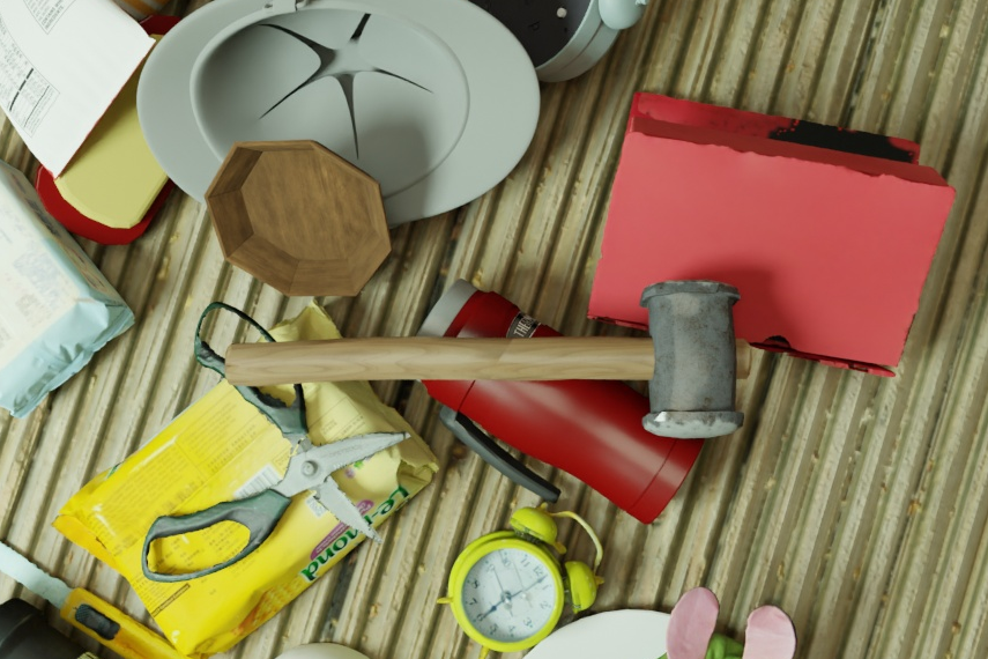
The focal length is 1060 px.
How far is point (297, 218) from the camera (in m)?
0.713
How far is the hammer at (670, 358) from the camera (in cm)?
66.7
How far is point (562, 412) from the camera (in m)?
0.692
